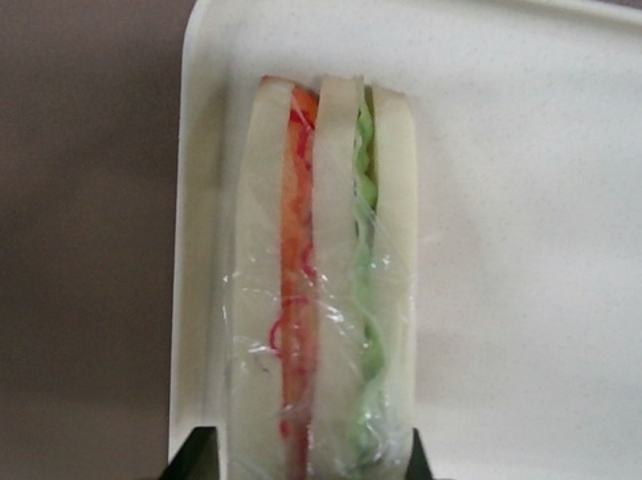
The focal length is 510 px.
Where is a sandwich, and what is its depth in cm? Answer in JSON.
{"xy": [323, 259], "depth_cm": 12.5}
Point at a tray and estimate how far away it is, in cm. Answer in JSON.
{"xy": [591, 304], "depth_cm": 18.7}
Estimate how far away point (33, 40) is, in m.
0.166
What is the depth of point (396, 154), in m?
0.143
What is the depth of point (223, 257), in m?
0.192
